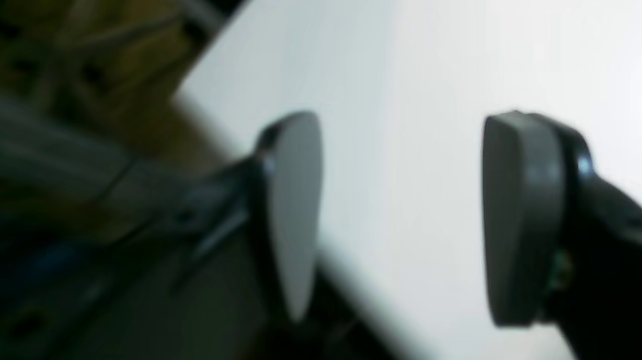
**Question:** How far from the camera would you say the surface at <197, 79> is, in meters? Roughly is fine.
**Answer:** 0.33 meters from the camera.

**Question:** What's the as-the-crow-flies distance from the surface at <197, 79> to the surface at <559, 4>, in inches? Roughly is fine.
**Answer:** I'd say 8 inches.

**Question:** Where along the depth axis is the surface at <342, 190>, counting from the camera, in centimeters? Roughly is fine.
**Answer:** About 25 centimeters.

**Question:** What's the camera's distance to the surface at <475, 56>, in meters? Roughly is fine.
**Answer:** About 0.23 meters from the camera.

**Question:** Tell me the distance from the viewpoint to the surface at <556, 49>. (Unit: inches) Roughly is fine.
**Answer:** Its depth is about 8 inches.

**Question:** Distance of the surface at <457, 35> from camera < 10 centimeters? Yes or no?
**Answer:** No.

